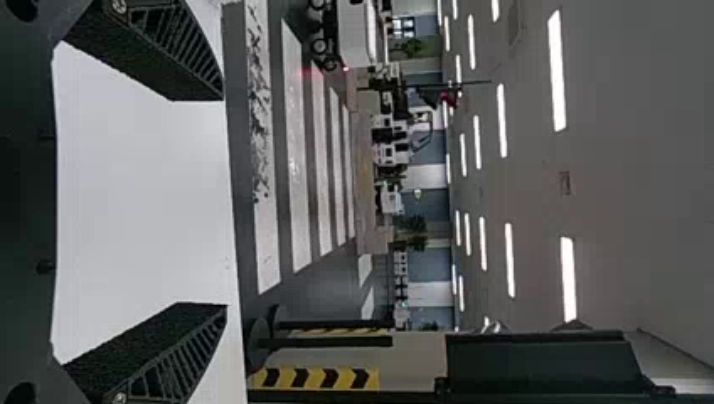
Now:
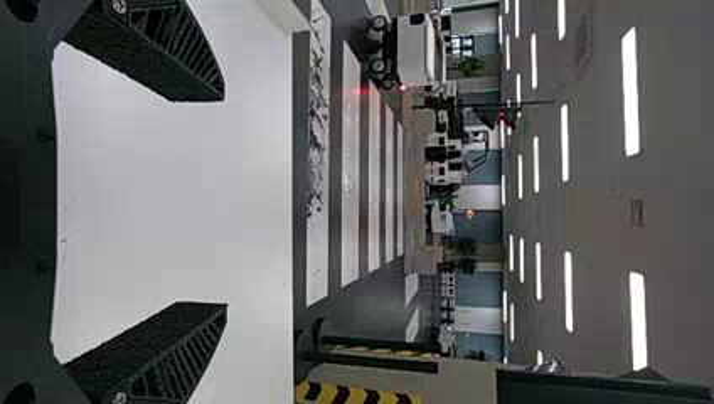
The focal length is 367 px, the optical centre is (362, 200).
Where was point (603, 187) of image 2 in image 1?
[537, 161]
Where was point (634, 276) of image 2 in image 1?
[564, 241]
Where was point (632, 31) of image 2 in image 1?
[556, 13]
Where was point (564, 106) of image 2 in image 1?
[501, 86]
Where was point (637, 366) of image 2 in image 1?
[567, 319]
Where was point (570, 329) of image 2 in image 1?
[512, 294]
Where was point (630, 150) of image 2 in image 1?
[558, 125]
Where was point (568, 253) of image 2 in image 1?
[508, 224]
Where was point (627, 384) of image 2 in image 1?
[557, 336]
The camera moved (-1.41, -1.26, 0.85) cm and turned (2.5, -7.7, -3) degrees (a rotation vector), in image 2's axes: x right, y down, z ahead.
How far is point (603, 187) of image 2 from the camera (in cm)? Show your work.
In image 1: (537, 161)
Lens distortion: small
Corrected for the turn = (537, 161) rotated by (-2.5, 7.7, 3) degrees = (603, 186)
Shift in y = 186 - 187 = -1 px, too small to triangulate
Estimated depth ≈ 438.8 cm
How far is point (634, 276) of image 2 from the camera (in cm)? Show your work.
In image 1: (564, 241)
Lens distortion: small
Corrected for the turn = (564, 241) rotated by (-2.5, 7.7, 3) degrees = (632, 275)
Shift in x = 632 - 634 = -2 px, too small to triangulate
Estimated depth ≈ 354.6 cm
